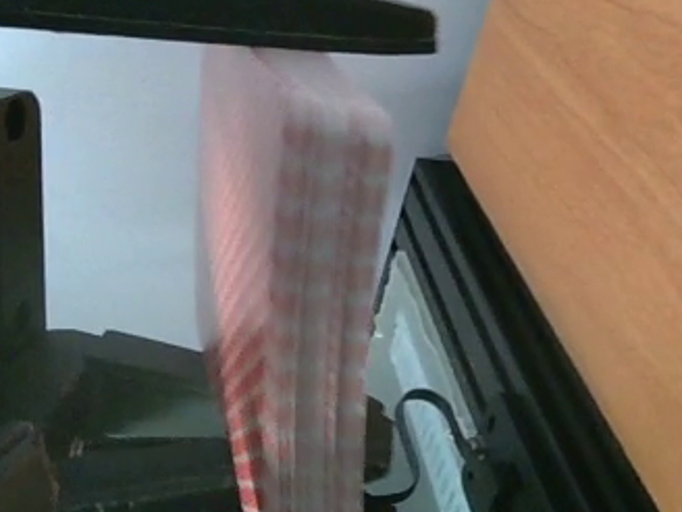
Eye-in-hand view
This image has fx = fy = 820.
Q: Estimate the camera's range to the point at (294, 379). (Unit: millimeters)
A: About 91 millimetres
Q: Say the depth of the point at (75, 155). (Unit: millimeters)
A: About 531 millimetres
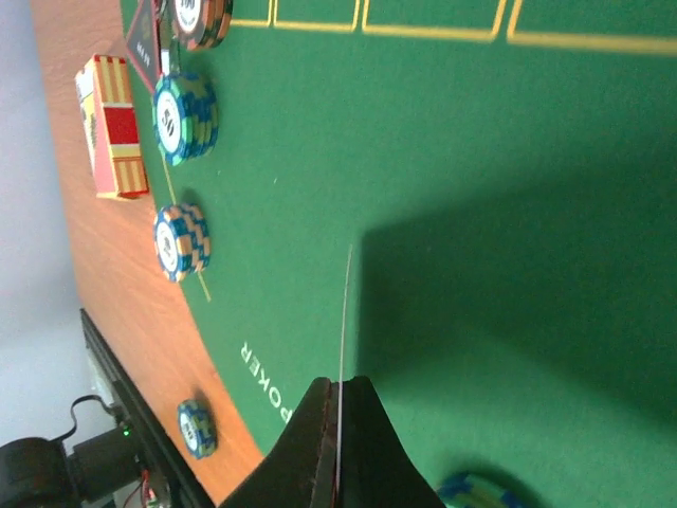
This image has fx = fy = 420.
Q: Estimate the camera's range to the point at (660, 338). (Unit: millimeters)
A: About 78 millimetres
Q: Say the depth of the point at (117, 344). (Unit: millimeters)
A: About 473 millimetres
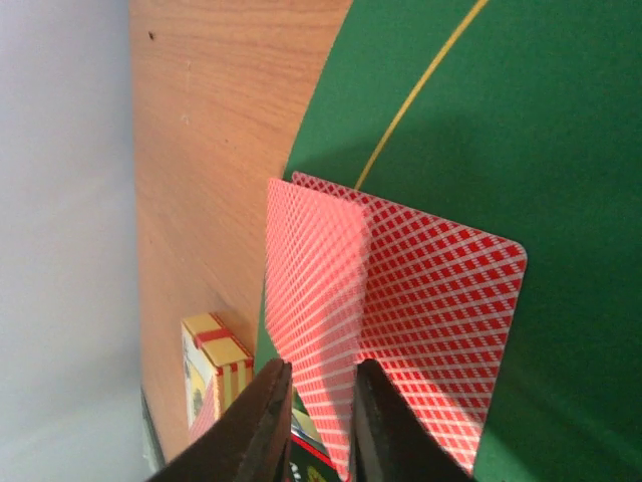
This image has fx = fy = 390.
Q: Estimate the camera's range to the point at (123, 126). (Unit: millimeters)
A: About 471 millimetres
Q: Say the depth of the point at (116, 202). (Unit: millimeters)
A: About 503 millimetres
